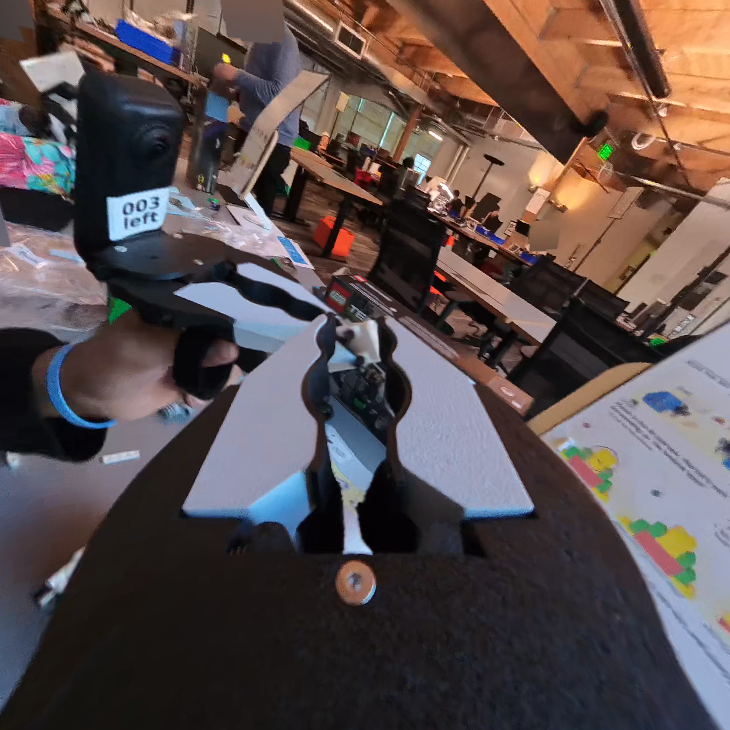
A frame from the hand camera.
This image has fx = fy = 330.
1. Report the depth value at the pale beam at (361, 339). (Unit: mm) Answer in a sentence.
Its depth is about 177mm.
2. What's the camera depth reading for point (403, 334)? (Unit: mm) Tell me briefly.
Roughly 118mm.
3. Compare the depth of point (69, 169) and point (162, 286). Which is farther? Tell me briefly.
Looks like point (69, 169).
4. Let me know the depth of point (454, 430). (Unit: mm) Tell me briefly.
Looks like 81mm.
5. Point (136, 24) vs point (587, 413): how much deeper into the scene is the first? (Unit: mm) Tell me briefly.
Close to 1617mm.
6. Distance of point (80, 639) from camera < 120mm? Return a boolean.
true
